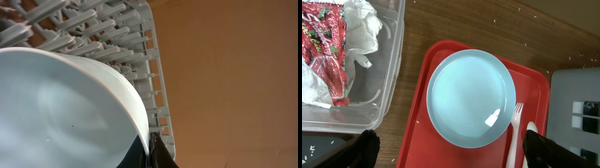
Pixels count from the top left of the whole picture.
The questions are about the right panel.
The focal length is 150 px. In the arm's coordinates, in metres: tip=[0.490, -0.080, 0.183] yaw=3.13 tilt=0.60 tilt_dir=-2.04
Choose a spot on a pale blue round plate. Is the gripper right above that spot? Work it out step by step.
Pale blue round plate: at (470, 97)
Going straight down, the gripper lands at: (420, 110)
Error right in the image: about 0.099 m
Error up in the image: about 0.023 m
Image right, in the arm's axes = (cos(yaw), sin(yaw)) = (cos(3.13), sin(3.13)) = (-1.000, 0.012)
Image up, in the arm's axes = (-sin(yaw), cos(yaw)) = (-0.012, -1.000)
Move = error right * image right + error up * image up = 0.099 * (-1.000, 0.012) + 0.023 * (-0.012, -1.000) = (-0.099, -0.022) m
Goal = tip + move = (0.490, -0.080) + (-0.099, -0.022) = (0.391, -0.102) m
Length of the move = sqrt((-0.099)^2 + (-0.022)^2) = 0.101 m
Lined up (within 0.02 m)? 0.101 >= 0.02, so no
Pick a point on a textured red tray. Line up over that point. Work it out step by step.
Textured red tray: at (437, 58)
Going straight down, the gripper lands at: (420, 110)
Error right in the image: about 0.030 m
Error up in the image: about 0.096 m
Image right, in the arm's axes = (cos(yaw), sin(yaw)) = (cos(3.13), sin(3.13)) = (-1.000, 0.012)
Image up, in the arm's axes = (-sin(yaw), cos(yaw)) = (-0.012, -1.000)
Move = error right * image right + error up * image up = 0.030 * (-1.000, 0.012) + 0.096 * (-0.012, -1.000) = (-0.031, -0.096) m
Goal = tip + move = (0.490, -0.080) + (-0.031, -0.096) = (0.459, -0.176) m
Length of the move = sqrt((-0.031)^2 + (-0.096)^2) = 0.101 m
Already lined up (within 0.02 m)? 0.101 >= 0.02, so no
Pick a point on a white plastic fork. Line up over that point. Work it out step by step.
White plastic fork: at (516, 122)
Going straight down, the gripper lands at: (420, 110)
Error right in the image: about 0.205 m
Error up in the image: about -0.031 m
Image right, in the arm's axes = (cos(yaw), sin(yaw)) = (cos(3.13), sin(3.13)) = (-1.000, 0.012)
Image up, in the arm's axes = (-sin(yaw), cos(yaw)) = (-0.012, -1.000)
Move = error right * image right + error up * image up = 0.205 * (-1.000, 0.012) + (-0.031) * (-0.012, -1.000) = (-0.205, 0.033) m
Goal = tip + move = (0.490, -0.080) + (-0.205, 0.033) = (0.285, -0.047) m
Length of the move = sqrt((-0.205)^2 + 0.033^2) = 0.208 m
Already lined up (within 0.02 m)? 0.208 >= 0.02, so no
